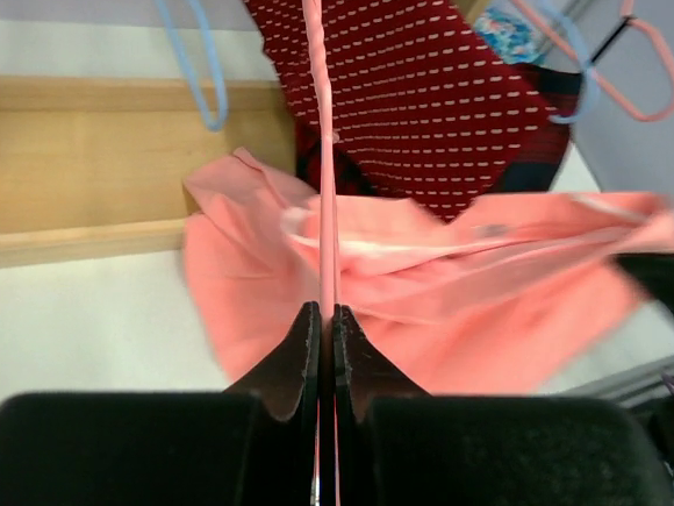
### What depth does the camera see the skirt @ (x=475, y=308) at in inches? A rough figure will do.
About 16 inches.

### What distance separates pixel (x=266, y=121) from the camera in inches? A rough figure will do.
About 27 inches.

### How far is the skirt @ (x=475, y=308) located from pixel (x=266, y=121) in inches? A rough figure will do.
About 18 inches.

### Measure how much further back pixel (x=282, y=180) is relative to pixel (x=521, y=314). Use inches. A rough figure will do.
About 7 inches.

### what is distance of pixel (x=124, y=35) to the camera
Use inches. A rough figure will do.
About 27 inches.

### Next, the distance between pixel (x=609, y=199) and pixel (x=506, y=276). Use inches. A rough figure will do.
About 4 inches.

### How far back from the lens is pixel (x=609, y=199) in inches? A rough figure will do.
About 15 inches.

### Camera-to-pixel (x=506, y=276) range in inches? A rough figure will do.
About 16 inches.

